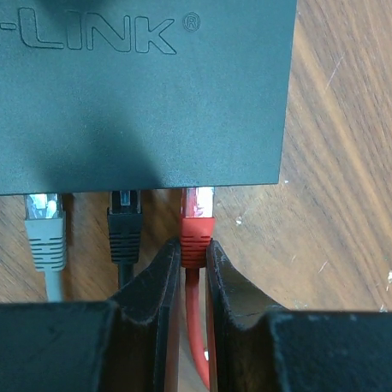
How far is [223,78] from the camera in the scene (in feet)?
0.363

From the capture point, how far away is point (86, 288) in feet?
0.489

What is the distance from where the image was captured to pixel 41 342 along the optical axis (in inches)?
1.23

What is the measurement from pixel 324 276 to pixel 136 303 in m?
0.134

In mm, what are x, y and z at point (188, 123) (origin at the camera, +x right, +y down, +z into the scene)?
(-3, -24, 113)

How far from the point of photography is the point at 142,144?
0.111 m

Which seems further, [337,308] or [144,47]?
[337,308]

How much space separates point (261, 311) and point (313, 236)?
0.354ft

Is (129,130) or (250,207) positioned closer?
(129,130)

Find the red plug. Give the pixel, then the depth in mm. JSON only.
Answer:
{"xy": [197, 223], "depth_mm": 133}

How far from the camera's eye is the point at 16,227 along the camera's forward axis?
0.134m

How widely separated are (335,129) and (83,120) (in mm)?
113

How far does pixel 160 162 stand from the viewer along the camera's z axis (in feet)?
0.375

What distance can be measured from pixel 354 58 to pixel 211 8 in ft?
0.261

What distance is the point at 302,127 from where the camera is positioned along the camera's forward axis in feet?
0.498

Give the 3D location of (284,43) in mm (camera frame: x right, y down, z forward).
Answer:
(29, -50, 111)

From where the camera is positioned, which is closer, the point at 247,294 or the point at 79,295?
the point at 247,294

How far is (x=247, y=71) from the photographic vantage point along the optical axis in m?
0.112

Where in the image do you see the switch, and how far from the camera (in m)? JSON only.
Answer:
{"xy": [103, 103], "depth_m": 0.104}
